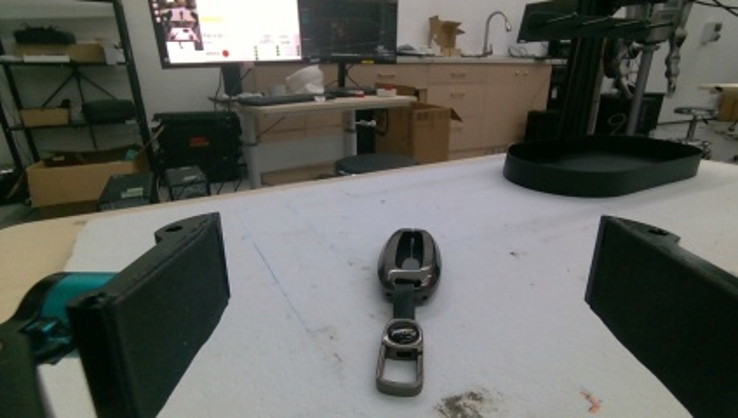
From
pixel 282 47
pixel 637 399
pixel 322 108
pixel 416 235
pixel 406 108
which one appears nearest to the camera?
pixel 637 399

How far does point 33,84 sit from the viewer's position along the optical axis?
8.315 feet

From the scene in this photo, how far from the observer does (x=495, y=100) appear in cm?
318.1

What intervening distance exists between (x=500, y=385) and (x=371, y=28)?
2072 millimetres

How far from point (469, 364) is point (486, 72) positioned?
3.24 metres

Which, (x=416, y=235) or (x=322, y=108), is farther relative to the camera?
(x=322, y=108)

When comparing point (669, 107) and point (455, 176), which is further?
point (669, 107)

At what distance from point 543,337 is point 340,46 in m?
1.97

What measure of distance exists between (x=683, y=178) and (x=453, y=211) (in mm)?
331

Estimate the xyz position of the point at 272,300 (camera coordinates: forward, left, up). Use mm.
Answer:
(237, 61, -57)

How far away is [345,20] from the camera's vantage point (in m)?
1.90

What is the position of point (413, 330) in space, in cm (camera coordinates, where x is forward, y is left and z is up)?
(19.3, -2.3, -6.2)

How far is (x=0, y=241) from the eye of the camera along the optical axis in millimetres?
346

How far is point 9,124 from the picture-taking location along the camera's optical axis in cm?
245.3

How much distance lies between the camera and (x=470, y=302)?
0.764 feet

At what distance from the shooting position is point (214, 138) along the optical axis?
94.38 inches

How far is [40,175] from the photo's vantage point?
81.60 inches
